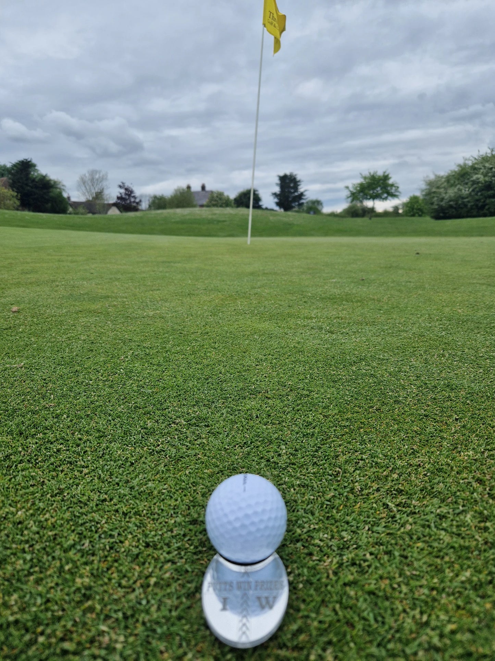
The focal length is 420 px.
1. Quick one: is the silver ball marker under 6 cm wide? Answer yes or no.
yes
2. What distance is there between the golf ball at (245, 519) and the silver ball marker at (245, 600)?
3.2 cm
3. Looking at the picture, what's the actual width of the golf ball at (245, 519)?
4.1 cm
